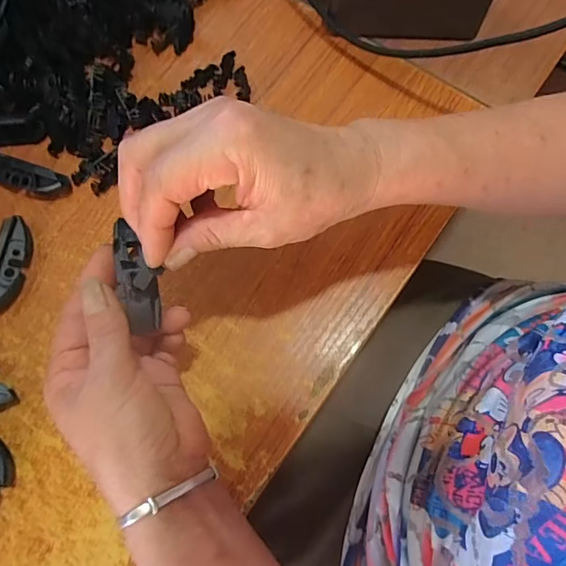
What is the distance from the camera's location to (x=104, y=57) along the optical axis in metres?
0.409

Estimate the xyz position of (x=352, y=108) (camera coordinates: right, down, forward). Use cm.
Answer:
(5.7, -14.3, 39.0)

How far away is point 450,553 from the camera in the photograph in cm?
25.6

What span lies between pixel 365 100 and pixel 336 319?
18.9 centimetres

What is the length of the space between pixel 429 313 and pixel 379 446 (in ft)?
0.441

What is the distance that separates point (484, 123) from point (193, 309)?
22.6cm

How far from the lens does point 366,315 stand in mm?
339

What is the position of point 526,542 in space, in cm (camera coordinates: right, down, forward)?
(10.7, 11.4, 19.3)

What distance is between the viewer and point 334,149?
9.26 inches

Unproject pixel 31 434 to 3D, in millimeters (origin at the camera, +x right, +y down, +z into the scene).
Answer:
(-180, 108, 326)

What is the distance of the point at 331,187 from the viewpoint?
0.230m

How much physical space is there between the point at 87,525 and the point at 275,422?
0.145m

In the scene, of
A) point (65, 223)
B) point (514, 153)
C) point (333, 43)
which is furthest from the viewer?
point (333, 43)

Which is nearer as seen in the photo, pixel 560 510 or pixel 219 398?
pixel 560 510

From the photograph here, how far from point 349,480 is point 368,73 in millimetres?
353

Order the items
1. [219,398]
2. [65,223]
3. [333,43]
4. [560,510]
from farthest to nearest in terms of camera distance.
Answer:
[333,43] > [65,223] > [219,398] > [560,510]

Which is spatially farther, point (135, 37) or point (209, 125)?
point (135, 37)

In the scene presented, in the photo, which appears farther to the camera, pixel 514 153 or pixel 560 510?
pixel 514 153

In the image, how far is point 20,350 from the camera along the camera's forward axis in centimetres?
34.5

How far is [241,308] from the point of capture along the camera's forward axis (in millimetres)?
346

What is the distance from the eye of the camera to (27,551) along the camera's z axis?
0.303m

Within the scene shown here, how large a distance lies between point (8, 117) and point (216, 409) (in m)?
0.282

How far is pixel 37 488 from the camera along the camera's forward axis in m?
0.313
